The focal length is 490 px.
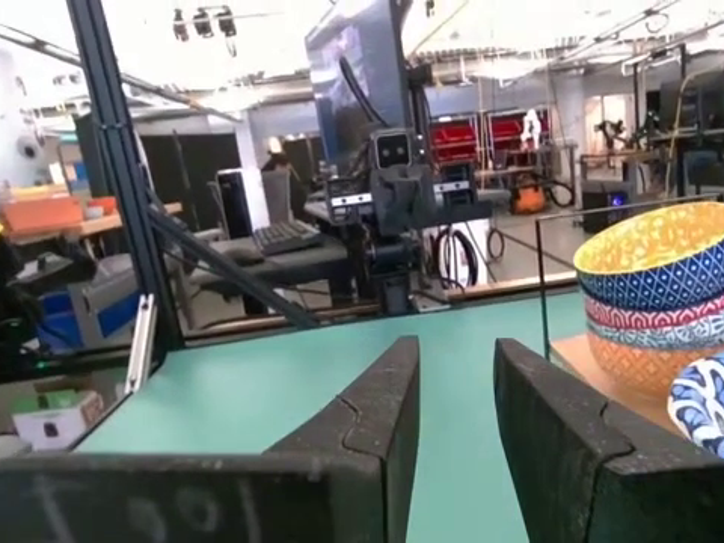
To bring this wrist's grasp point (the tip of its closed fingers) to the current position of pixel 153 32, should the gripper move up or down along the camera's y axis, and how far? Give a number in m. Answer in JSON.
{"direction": "up", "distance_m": 2.106}

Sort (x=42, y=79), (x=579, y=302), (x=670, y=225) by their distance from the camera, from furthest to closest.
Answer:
(x=42, y=79) > (x=579, y=302) > (x=670, y=225)

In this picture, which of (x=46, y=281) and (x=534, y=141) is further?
(x=534, y=141)

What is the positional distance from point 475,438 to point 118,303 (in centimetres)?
258.2

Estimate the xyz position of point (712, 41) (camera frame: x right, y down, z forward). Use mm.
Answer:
(3505, -2308, 4532)

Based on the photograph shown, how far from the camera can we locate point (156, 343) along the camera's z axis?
2.675ft

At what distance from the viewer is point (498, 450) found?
0.416 metres

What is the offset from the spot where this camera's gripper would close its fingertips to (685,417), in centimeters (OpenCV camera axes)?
(14.5, 5.6, 12.7)

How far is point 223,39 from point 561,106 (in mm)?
3291

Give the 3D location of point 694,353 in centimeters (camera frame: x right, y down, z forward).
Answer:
(24.1, 6.0, 33.0)

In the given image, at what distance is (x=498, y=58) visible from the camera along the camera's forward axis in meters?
4.687

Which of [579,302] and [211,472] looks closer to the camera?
[211,472]

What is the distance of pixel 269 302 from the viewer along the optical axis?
2.742 ft

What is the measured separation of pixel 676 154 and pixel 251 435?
16.790 ft

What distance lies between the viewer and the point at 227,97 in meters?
4.622

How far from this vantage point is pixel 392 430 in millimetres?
65

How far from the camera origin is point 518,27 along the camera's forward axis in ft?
15.168

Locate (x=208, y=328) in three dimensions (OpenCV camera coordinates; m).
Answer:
(-0.274, 0.102, 0.910)

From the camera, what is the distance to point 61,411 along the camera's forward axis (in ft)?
8.075

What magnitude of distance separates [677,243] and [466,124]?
460.8 centimetres

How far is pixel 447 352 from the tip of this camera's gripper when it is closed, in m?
0.554

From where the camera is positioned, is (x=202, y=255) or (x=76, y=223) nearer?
(x=202, y=255)

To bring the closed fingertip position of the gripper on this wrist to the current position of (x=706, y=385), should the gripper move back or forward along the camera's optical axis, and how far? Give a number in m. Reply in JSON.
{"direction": "forward", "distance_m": 0.161}

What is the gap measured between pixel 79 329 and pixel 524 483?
277.6 cm

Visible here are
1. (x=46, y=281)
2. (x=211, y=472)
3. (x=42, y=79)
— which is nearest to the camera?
(x=211, y=472)

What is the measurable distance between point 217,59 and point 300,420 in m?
4.652

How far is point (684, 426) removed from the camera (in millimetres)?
231
